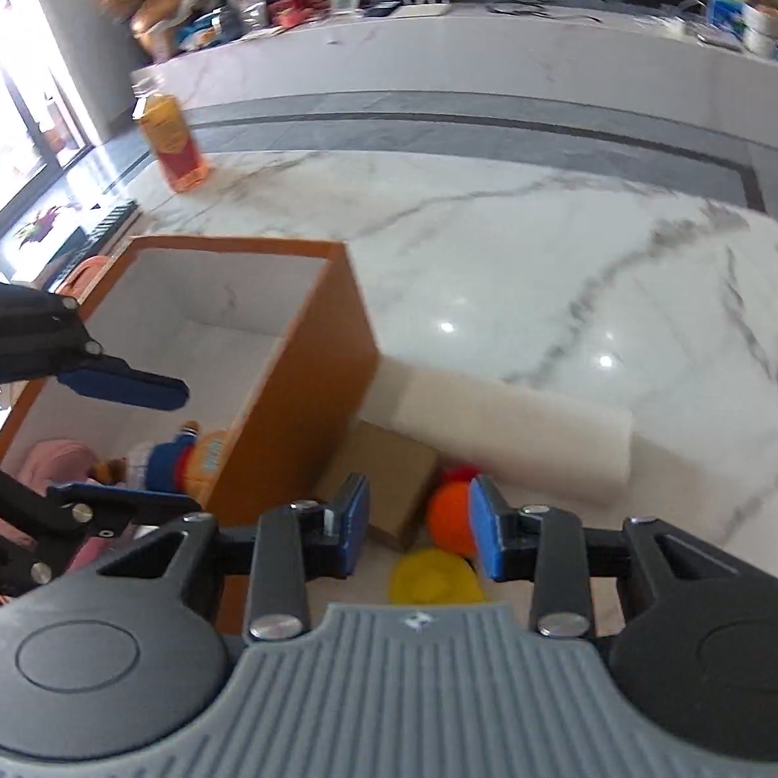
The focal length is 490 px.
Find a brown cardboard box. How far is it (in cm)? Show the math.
Position in the image: (389, 484)
Opposite edges: (329, 462), (424, 503)
Span in the image = sqrt((424 - 329)^2 + (503 - 462)^2) = 103 px
Actual span: about 5.8 cm
Depth = focal length * actual span / span in the image = 490 * 5.8 / 103 = 27.6 cm
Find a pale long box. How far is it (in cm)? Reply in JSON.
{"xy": [514, 435], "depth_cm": 28.2}
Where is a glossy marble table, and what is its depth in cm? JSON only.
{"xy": [560, 270], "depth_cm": 40.1}
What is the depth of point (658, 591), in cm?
6.1
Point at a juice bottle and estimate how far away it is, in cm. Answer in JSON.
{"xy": [171, 139], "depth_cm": 54.1}
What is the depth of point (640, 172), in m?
1.155
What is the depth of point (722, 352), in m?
0.327
